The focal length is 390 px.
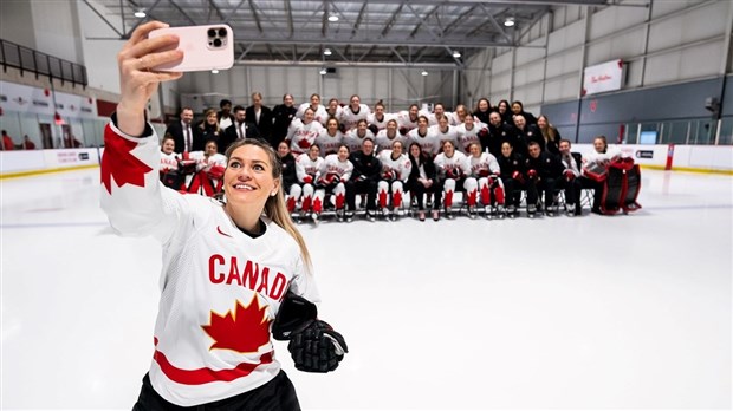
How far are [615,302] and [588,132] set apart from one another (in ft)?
51.6

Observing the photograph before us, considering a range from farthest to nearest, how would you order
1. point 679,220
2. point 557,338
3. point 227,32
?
point 679,220 → point 557,338 → point 227,32

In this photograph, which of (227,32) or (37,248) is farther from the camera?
(37,248)

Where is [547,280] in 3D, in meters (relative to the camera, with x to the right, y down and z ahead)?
(1.35, 0.56, 2.91)

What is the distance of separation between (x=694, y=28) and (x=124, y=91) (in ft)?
50.8

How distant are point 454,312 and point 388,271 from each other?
850 mm

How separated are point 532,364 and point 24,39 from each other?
1788 centimetres

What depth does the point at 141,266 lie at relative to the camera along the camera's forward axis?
321cm

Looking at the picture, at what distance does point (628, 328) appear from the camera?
2143 mm

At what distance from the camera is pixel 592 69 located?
49.7 ft

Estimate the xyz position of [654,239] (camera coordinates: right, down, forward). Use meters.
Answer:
(3.00, 0.35, 4.09)

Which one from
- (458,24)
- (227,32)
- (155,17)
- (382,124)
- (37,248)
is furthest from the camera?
(458,24)

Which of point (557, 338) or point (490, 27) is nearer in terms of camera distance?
point (557, 338)

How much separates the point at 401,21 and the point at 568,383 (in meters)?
18.8

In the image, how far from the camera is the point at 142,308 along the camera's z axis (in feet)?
7.80

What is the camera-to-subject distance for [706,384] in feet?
5.43

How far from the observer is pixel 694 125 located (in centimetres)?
1173

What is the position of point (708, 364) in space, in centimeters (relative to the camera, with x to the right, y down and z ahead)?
(157, 73, 180)

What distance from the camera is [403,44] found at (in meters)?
14.3

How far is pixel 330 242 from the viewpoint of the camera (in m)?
4.07

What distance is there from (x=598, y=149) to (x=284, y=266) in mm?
5913

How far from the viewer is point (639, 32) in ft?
43.3

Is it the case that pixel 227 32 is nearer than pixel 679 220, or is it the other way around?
pixel 227 32
